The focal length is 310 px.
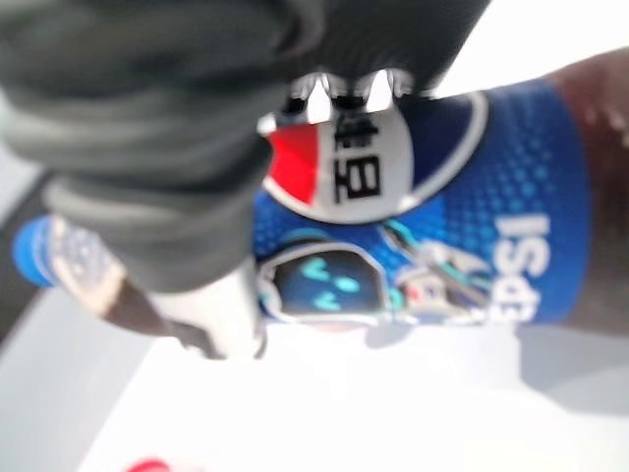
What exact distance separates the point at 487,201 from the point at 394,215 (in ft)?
0.057

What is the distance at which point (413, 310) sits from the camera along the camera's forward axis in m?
0.071

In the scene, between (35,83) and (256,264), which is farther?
(256,264)

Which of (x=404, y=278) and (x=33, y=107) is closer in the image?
(x=33, y=107)

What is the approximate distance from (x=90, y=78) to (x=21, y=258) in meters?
0.106

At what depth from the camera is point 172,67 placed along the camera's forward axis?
0.119ft

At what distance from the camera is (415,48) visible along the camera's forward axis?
0.063 meters

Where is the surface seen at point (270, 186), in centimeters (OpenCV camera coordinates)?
(-0.7, -1.6, 7.5)

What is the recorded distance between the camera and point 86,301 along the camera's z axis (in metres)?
0.090

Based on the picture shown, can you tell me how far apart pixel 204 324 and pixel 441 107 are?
70mm

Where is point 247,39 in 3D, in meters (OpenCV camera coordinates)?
(-0.006, -0.026, 0.038)

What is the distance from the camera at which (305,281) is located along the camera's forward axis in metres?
0.073

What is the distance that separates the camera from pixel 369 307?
0.238 feet

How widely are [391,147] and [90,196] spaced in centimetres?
5.7

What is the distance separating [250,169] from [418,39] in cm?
4.3

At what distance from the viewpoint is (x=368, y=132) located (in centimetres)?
7.1

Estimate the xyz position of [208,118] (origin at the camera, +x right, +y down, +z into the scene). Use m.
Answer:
(-0.012, -0.017, 0.041)

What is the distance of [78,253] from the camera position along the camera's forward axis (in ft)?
0.283

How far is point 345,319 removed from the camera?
0.077 metres

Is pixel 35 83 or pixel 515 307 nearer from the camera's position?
pixel 35 83

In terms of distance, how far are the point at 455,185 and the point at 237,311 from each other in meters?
0.053
